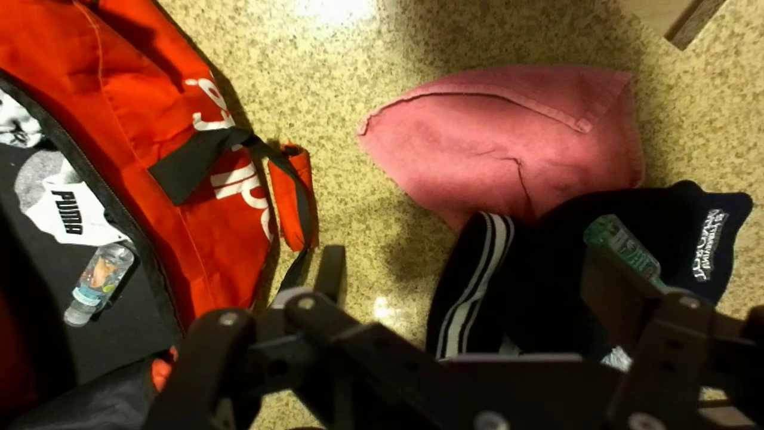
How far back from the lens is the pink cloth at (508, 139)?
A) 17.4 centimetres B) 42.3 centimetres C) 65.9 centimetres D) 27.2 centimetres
B) 42.3 centimetres
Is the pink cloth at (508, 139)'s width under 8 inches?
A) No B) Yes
B) Yes
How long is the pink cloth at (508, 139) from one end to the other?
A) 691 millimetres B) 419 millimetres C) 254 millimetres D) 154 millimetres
C) 254 millimetres
